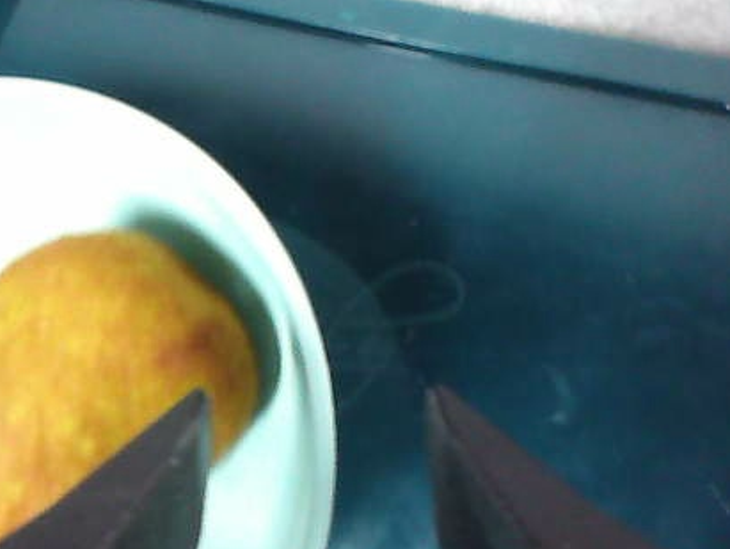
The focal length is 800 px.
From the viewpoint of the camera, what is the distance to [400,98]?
176mm

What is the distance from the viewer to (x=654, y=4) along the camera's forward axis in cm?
17.5

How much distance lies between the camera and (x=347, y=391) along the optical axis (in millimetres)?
170

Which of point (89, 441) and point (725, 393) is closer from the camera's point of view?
point (89, 441)

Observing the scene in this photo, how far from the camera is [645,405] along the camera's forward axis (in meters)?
0.162

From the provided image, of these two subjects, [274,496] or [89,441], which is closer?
[89,441]

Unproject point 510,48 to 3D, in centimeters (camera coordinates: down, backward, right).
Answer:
(-4.8, -17.2, 3.1)

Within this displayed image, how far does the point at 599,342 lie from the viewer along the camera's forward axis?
16.5 centimetres

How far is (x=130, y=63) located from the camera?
0.186m

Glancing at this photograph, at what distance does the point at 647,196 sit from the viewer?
0.167 metres

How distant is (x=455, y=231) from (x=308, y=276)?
33 millimetres

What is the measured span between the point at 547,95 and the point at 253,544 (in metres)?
0.110

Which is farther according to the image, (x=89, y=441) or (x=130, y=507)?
(x=89, y=441)

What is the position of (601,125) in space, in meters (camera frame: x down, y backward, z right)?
(-0.031, -0.170, 0.049)

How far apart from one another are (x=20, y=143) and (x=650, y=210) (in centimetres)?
12.4

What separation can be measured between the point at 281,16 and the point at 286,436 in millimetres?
93

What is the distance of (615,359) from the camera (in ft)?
0.538

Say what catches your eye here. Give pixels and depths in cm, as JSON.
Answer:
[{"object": "tan fruit", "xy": [54, 395], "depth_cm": 13.3}]
